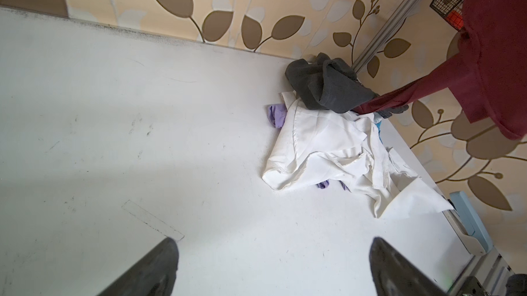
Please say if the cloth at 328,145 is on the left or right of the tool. right
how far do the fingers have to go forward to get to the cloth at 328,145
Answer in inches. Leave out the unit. 12
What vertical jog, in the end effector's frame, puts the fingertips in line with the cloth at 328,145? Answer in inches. 5 down
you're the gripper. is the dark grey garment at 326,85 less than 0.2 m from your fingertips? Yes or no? no
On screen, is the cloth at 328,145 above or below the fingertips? above
